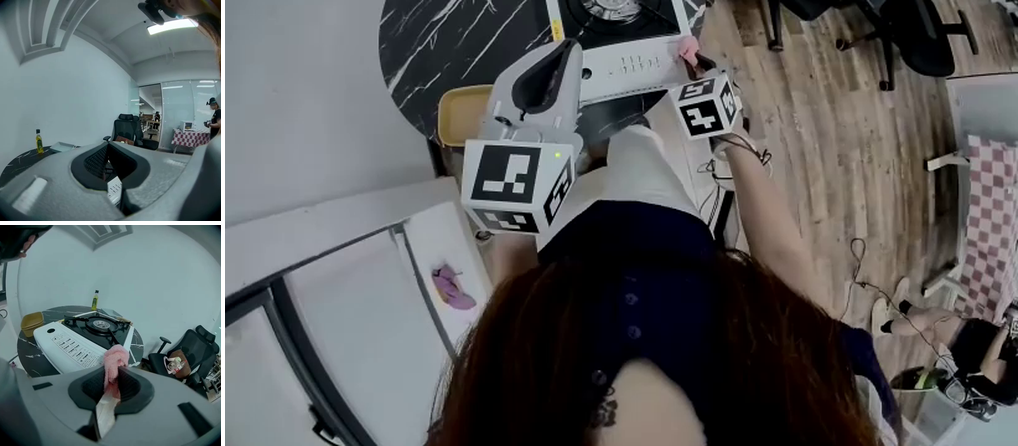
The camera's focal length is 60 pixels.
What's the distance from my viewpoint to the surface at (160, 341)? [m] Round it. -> 0.89 m
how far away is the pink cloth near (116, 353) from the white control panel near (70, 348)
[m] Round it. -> 0.10 m
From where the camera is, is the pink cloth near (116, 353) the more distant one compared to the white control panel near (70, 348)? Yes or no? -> No
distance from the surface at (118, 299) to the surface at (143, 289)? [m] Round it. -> 0.36 m
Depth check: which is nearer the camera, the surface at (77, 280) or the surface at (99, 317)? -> The surface at (99, 317)
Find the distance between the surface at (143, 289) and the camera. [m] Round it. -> 0.67 m
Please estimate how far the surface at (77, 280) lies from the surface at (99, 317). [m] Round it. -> 0.96 m
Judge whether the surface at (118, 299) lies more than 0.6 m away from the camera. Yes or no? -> Yes
